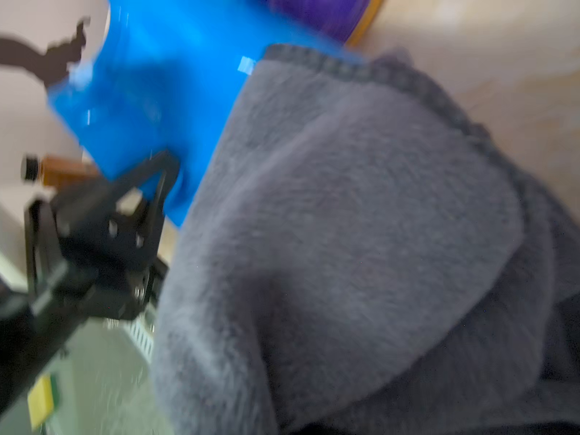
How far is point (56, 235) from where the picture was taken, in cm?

Approximately 12.9 cm

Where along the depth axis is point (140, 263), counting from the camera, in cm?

Approximately 16.8 cm

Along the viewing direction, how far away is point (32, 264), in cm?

Approximately 12.5 cm

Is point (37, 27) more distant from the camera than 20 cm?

Yes

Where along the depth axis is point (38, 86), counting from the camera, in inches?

Approximately 17.1 in

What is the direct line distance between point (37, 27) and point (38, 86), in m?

Approximately 0.101 m

